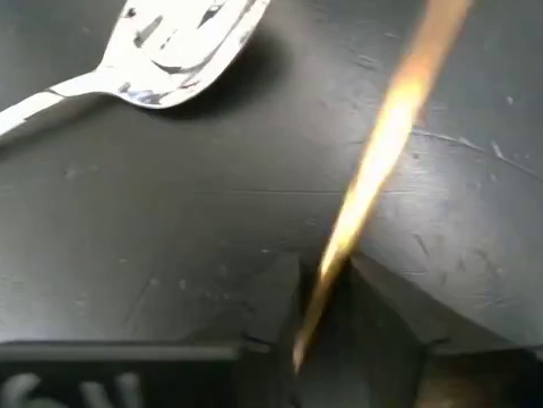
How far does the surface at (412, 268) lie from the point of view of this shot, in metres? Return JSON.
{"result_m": 0.11}
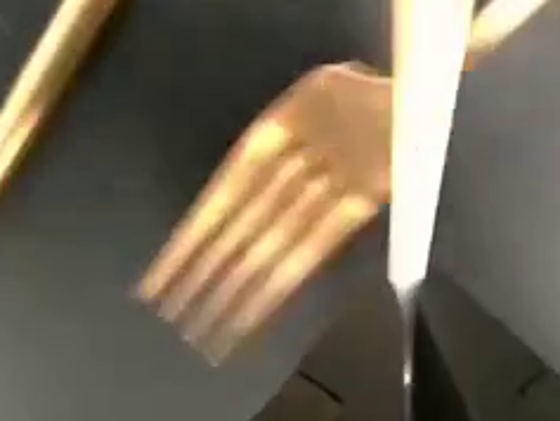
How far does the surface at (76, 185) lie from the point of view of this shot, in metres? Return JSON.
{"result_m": 0.14}
